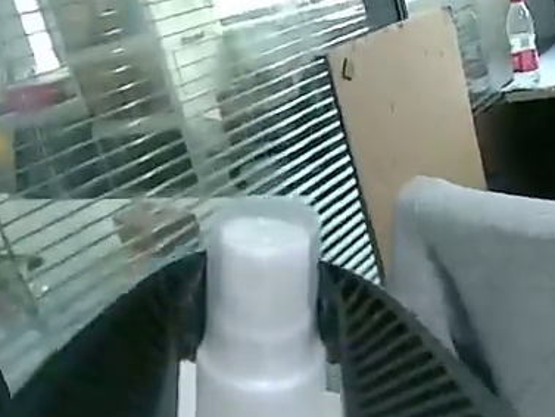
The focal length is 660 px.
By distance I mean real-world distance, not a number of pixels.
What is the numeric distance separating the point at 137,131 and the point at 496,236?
0.474m

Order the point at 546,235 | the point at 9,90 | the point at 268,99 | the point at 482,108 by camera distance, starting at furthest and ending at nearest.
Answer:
the point at 482,108
the point at 268,99
the point at 9,90
the point at 546,235

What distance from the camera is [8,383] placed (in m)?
0.697

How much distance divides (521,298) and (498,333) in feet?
0.160

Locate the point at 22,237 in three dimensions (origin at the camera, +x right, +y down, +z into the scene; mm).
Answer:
(-262, 30, 701)

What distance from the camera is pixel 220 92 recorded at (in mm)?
871

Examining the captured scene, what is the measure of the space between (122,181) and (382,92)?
1.535 feet

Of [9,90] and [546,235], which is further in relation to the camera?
[9,90]

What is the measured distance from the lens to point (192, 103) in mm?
841

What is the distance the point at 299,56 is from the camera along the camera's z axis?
0.974 m

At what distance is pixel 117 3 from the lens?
765mm

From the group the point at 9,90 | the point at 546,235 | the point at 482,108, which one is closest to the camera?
the point at 546,235

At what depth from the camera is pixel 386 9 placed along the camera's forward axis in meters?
1.114

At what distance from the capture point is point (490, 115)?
131.5 centimetres

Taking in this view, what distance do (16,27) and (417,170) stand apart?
665 millimetres

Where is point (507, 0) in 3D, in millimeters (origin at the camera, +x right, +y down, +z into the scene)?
(498, -451, 1404)

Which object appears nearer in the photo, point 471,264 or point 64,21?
point 471,264

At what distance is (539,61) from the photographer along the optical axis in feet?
4.944

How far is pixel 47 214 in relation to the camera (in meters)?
0.717

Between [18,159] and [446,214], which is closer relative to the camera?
[446,214]

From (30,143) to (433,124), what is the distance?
0.690 meters

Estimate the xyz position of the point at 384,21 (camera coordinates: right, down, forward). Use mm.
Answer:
(183, -319, 1112)

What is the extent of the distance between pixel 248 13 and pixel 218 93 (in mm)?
126
